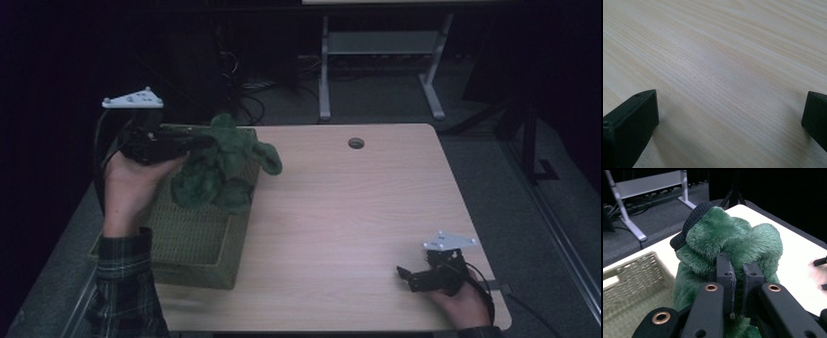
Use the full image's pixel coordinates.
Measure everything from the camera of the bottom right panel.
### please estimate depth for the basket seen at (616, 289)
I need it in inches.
It's roughly 13.7in from the lens.

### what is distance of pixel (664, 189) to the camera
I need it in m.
Somewhere near 2.118m.

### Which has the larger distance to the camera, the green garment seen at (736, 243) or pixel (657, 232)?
That would be pixel (657, 232).

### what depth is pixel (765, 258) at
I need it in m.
0.104m from the camera.

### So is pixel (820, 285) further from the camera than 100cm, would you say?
Nope.

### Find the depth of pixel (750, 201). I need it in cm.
182.8cm, roughly.

